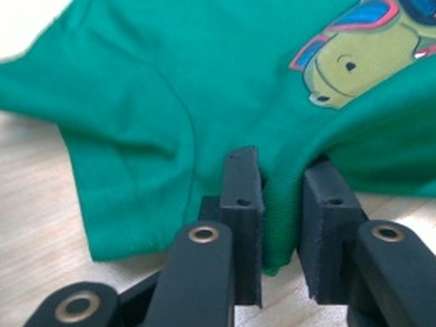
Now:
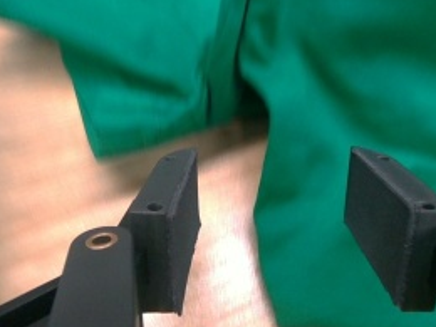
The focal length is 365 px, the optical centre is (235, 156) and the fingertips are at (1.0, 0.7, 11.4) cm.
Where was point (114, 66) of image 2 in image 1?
[110, 137]
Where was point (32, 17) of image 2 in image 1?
[18, 97]
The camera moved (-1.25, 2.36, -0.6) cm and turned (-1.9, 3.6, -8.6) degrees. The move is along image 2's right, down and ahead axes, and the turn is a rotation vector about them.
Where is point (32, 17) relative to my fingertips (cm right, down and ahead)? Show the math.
In image 1: (18, 97)
Lens distortion: small
With the camera's turn undone = (18, 97) rotated by (1.9, -3.6, 8.6) degrees = (-3, 47)
Parallax in x = -3 - 32 = -35 px
Pixels from centre = -3 - 235 = -238 px
Depth = (focal length * move right - pixels from centre * move ahead) / parallax = (365 * (-1.25) - (-238) * (-0.6)) / (-35) = (-456.25 - 142.8) / (-35) = -599.05 / (-35) = 17.1 cm
Right of the camera = (x - centre x) * depth / focal length = (32 - 235) * 17.1 / 365 = -9.5 cm
Down from the camera = (y - centre y) * depth / focal length = (17 - 156) * 17.1 / 365 = -6.5 cm
From the fingertips = (right, down, depth) - fingertips = (-9.5, -6.5, 17.1) - (1.0, 0.7, 11.4) = (-10.5, -7.2, 5.7) cm
If I closed now, would that point be between the fingertips? no
